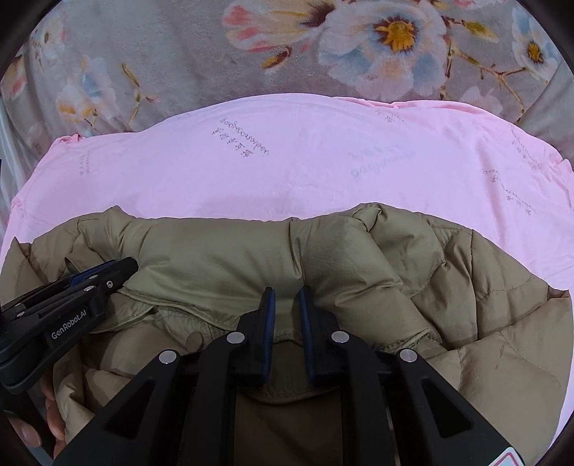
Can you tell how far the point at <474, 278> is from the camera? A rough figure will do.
9 cm

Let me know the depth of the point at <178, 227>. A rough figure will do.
13 cm

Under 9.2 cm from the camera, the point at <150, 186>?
No

